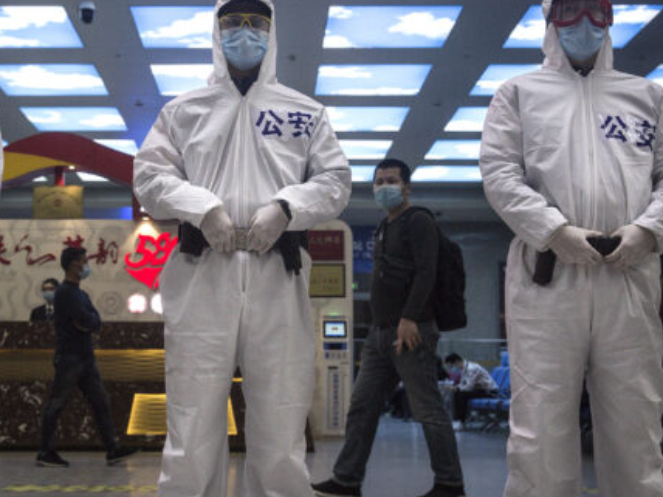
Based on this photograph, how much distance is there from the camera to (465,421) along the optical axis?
14.3 metres

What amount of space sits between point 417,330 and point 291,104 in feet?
7.05

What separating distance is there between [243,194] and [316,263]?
10.0 metres

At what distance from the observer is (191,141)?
114 inches

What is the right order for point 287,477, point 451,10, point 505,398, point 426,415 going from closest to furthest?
1. point 287,477
2. point 426,415
3. point 451,10
4. point 505,398

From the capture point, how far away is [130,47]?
39.1 feet

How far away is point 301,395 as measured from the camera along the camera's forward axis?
2.74m

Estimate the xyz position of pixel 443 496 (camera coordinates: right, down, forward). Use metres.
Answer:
(0.60, 1.33, 4.99)

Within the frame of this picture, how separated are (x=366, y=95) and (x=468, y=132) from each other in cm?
308

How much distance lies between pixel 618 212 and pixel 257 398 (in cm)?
127

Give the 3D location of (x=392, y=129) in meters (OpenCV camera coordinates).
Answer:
(1.07, -2.11, 16.27)

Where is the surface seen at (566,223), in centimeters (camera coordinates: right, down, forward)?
(70, -8, 280)

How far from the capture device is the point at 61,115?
15.2 m

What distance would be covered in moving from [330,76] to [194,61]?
2075 millimetres

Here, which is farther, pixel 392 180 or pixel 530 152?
pixel 392 180

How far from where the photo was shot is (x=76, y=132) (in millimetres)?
16327

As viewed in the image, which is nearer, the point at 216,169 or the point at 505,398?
the point at 216,169

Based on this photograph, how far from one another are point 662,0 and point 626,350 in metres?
8.99

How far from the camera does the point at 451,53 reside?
40.7 feet

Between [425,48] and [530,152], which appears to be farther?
[425,48]

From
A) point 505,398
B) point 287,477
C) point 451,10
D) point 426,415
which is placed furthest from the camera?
point 505,398

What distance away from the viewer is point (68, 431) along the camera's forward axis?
27.2 feet

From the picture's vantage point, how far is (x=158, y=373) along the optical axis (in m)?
8.65
